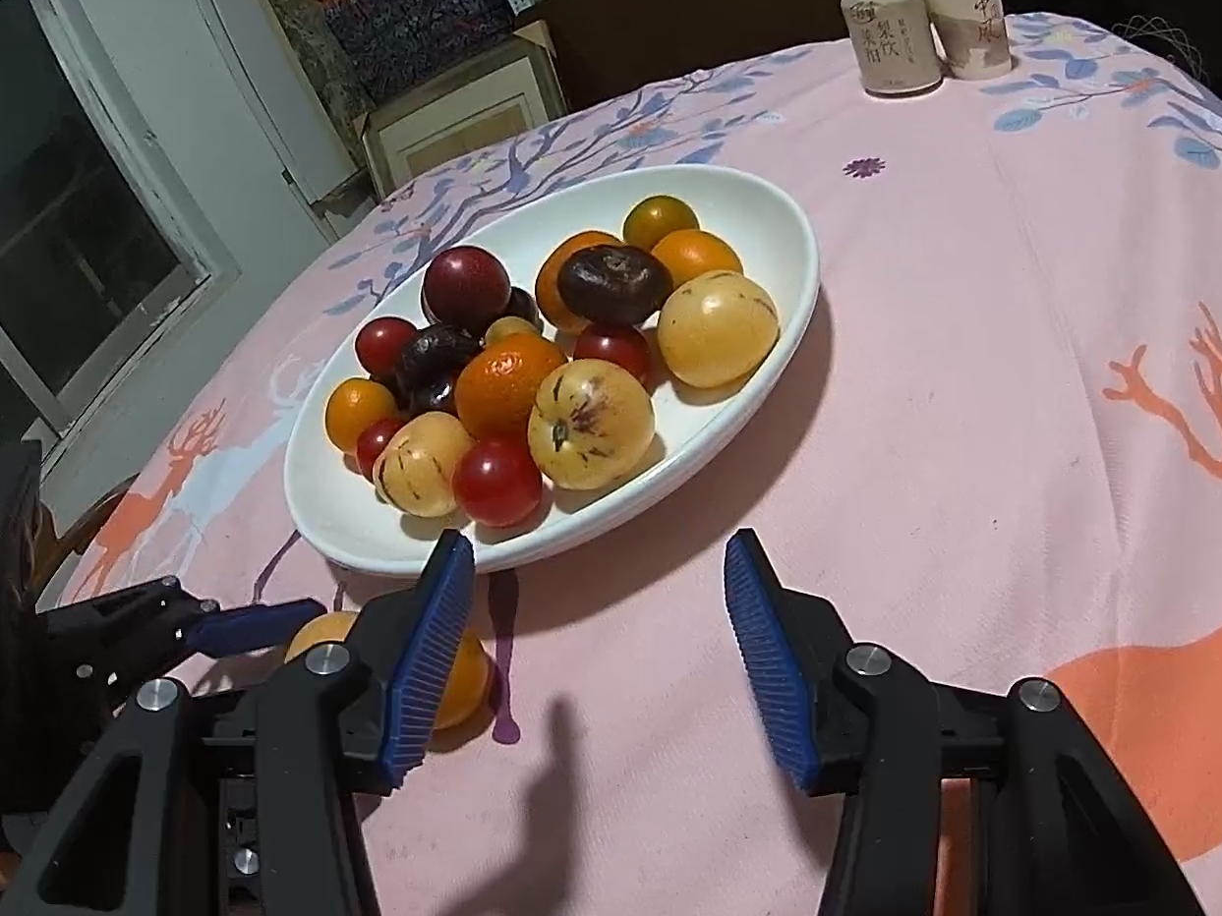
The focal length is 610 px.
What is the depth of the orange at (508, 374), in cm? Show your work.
True span ≈ 4.2 cm
Edges: (474, 437), (531, 334)
Span in the image = √((531 − 474)² + (437 − 334)²) = 118 px
Depth = focal length × true span ÷ span in the image = 610 × 4.2 ÷ 118 = 21.7 cm
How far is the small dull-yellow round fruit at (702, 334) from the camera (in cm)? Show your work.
True span ≈ 4.2 cm
Edges: (662, 355), (771, 301)
Span in the image = √((771 − 662)² + (355 − 301)²) = 122 px
Depth = focal length × true span ÷ span in the image = 610 × 4.2 ÷ 122 = 21.0 cm
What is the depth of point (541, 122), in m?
1.336
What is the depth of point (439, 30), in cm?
139.7
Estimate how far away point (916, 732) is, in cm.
6.1
